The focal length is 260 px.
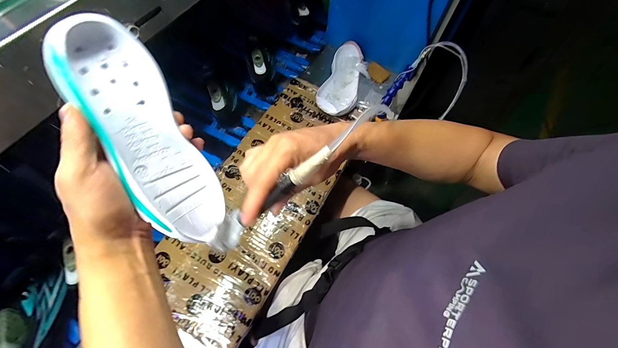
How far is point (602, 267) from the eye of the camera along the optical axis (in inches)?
6.33

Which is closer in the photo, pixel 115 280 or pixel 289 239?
pixel 115 280

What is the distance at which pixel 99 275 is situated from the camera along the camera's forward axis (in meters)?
0.23

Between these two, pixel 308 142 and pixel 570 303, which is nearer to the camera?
pixel 570 303

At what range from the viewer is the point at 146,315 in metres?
0.23

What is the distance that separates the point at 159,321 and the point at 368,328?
19.2 centimetres

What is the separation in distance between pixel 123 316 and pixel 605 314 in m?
0.33

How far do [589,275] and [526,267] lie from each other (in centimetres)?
3.0

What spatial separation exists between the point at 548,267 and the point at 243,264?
0.46 meters

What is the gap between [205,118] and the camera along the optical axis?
2.582ft

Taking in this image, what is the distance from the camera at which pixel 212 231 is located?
0.31 metres

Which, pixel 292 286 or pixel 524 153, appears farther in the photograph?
pixel 292 286

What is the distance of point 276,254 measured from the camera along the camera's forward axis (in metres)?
0.53

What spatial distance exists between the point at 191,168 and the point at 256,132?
14.11 inches

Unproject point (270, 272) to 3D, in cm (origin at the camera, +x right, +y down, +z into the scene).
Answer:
(-7.5, 19.1, 51.2)

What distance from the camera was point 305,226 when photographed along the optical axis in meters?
0.55

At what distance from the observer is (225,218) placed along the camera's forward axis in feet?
1.03

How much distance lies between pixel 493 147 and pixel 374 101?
398 mm

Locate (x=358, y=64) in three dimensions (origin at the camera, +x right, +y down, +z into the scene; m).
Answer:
(0.135, -0.297, 0.717)

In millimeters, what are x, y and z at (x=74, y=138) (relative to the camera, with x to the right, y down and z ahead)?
(-195, -29, 220)

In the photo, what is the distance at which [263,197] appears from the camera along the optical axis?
0.27 m

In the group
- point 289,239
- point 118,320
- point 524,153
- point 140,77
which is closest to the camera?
point 118,320

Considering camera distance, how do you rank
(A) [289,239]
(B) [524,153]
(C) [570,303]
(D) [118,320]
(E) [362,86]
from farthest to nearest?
(E) [362,86] → (A) [289,239] → (B) [524,153] → (D) [118,320] → (C) [570,303]
